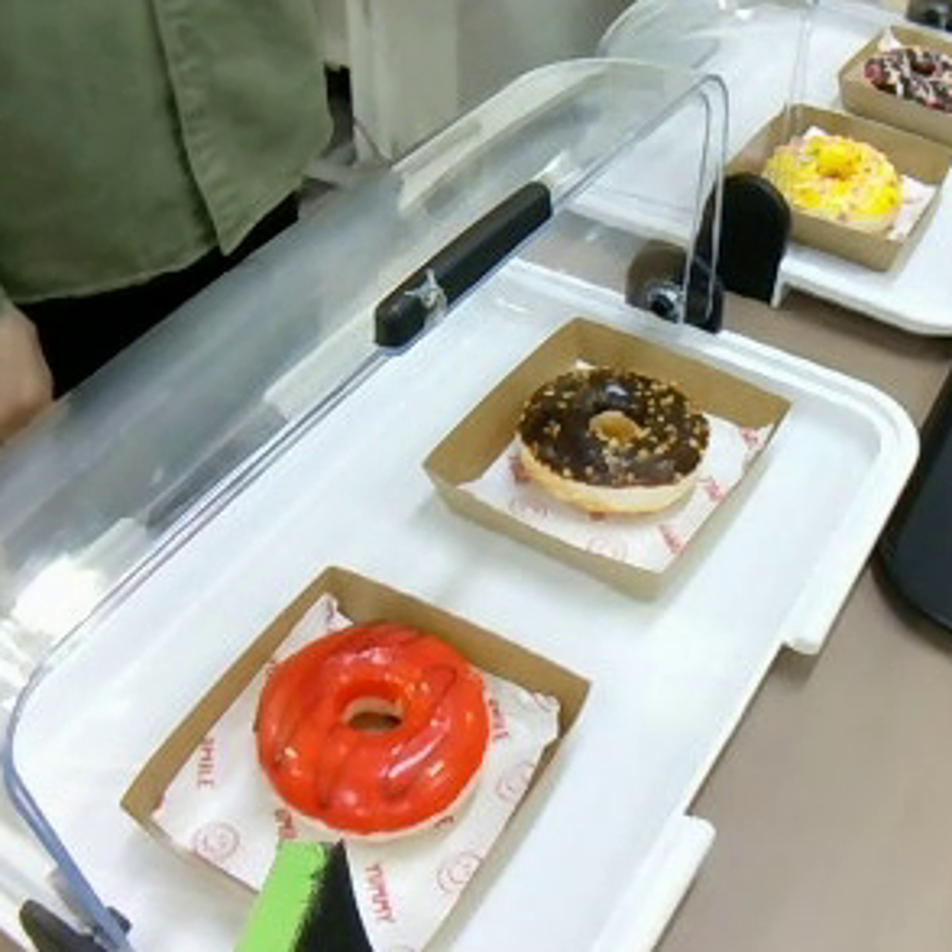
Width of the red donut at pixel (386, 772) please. 89 millimeters.
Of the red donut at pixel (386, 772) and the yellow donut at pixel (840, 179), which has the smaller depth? The red donut.
